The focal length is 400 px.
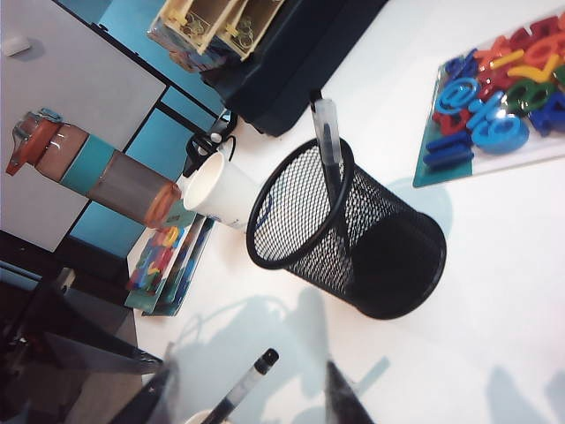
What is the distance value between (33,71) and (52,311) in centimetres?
232.9

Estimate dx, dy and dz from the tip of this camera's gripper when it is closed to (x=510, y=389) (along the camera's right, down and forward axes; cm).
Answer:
(11.6, 4.8, 9.7)

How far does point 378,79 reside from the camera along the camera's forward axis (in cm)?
43.1

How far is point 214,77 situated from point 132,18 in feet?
7.685

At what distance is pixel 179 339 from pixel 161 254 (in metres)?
0.132

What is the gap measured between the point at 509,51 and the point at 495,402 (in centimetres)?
23.2

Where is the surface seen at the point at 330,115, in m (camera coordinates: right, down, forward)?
(0.023, -0.051, 0.213)

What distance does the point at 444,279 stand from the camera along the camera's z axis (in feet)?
0.820

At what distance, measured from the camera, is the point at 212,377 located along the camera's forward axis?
391mm

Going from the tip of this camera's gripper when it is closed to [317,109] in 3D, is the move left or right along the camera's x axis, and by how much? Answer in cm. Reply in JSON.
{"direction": "right", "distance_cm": 2.5}

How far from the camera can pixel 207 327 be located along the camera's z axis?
1.463 ft

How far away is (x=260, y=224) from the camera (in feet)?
0.879

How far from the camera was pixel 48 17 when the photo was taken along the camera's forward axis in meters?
2.063

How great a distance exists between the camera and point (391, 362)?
0.249 metres

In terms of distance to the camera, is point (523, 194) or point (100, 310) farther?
point (100, 310)

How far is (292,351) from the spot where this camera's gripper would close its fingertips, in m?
0.240

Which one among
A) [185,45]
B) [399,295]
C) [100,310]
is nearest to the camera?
[399,295]

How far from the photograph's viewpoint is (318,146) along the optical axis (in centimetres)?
25.6

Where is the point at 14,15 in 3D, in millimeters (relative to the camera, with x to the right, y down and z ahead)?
(-1361, -973, 1989)

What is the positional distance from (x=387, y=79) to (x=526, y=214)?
0.235 meters

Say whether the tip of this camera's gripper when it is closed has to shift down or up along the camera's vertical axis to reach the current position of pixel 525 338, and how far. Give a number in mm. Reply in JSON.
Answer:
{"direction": "down", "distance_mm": 26}

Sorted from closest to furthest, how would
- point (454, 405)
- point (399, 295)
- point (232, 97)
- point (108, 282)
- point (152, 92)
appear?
point (454, 405) < point (399, 295) < point (232, 97) < point (152, 92) < point (108, 282)

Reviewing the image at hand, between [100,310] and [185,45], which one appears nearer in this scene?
[185,45]

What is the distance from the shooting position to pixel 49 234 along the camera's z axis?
7.532ft

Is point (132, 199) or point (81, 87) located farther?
point (81, 87)

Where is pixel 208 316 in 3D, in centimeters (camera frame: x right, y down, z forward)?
(-8.9, 12.0, 45.6)

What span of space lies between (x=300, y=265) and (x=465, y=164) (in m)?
0.144
